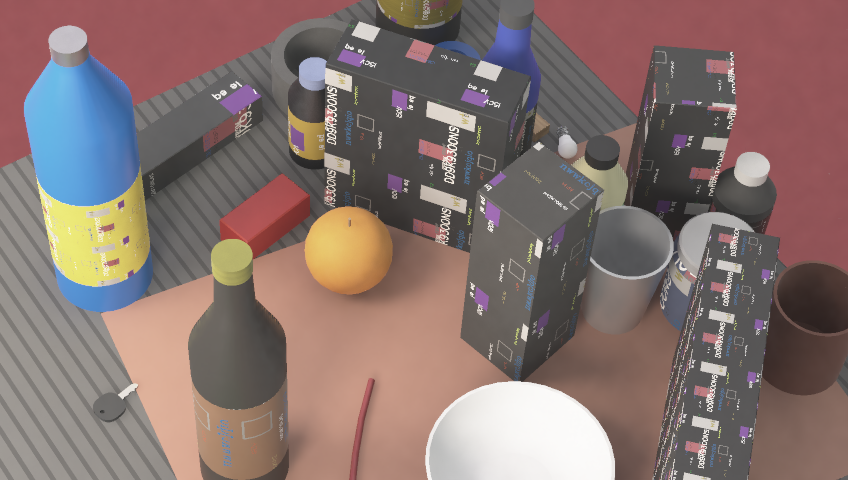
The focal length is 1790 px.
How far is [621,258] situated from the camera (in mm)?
1639

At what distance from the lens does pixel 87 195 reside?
148.9 cm

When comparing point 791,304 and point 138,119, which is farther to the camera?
point 138,119

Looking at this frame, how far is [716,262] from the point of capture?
4.715ft

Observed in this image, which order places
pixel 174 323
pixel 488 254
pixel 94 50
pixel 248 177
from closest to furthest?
pixel 488 254 < pixel 174 323 < pixel 248 177 < pixel 94 50

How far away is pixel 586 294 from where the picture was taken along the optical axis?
160.9 cm

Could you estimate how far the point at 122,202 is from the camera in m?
1.52

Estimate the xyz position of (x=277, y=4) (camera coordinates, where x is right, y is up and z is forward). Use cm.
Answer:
(-23.5, 37.7, 286.3)

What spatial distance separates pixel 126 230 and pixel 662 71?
0.49 meters

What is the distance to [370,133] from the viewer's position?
160.3 centimetres

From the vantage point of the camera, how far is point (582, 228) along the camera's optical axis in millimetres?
1478

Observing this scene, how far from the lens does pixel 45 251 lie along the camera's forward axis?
1662mm

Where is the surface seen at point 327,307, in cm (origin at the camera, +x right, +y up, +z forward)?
(-8.8, -6.2, 163.8)

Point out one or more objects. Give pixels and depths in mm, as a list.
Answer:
- cup [624,254]: 1635 mm
- box [196,131]: 1709 mm

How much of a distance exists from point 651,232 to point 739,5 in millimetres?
1399

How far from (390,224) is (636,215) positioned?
242mm

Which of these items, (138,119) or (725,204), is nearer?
(725,204)

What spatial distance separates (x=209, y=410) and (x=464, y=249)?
366mm
